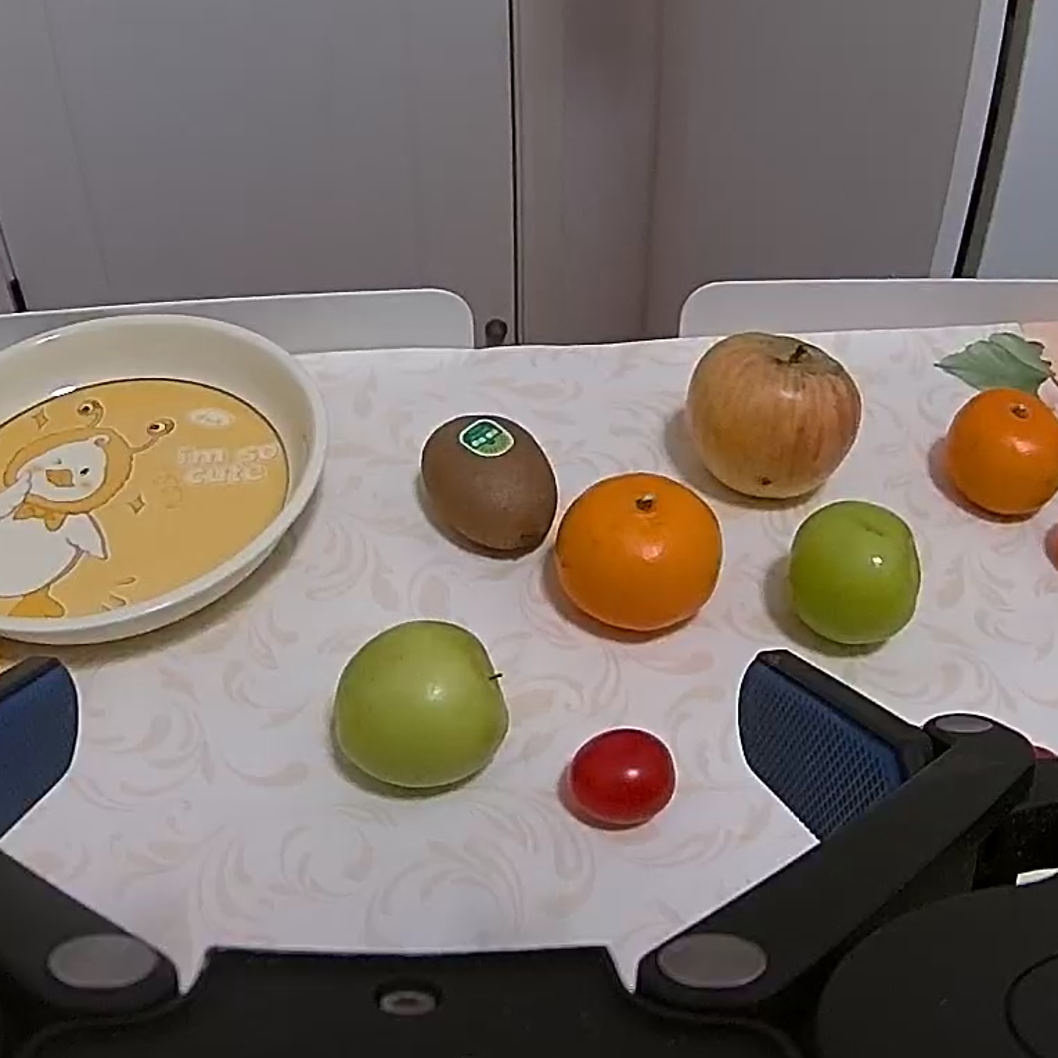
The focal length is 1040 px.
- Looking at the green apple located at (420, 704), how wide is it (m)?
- 0.055 m
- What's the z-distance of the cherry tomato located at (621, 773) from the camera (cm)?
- 30.5 cm
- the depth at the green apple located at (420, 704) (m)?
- 0.309 m
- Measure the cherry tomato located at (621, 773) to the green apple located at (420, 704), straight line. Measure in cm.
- 6.7 cm
